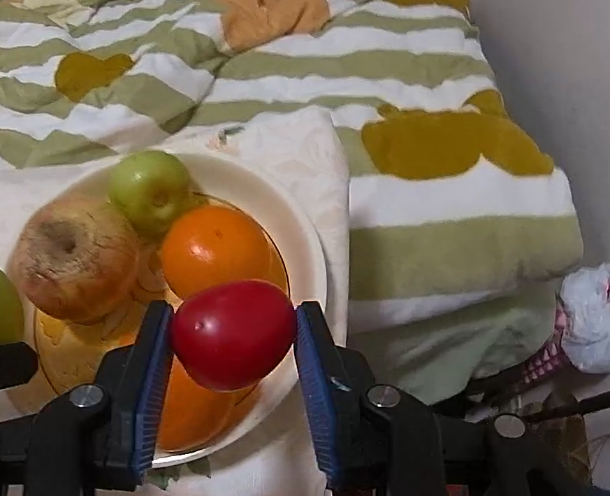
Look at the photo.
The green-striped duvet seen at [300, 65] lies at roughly 680 mm from the camera.
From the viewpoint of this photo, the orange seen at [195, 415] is 159 mm away.
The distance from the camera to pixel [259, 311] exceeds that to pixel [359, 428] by 34 mm.
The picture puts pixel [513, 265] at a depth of 407 mm.
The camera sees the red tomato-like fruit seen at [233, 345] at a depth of 107 mm.
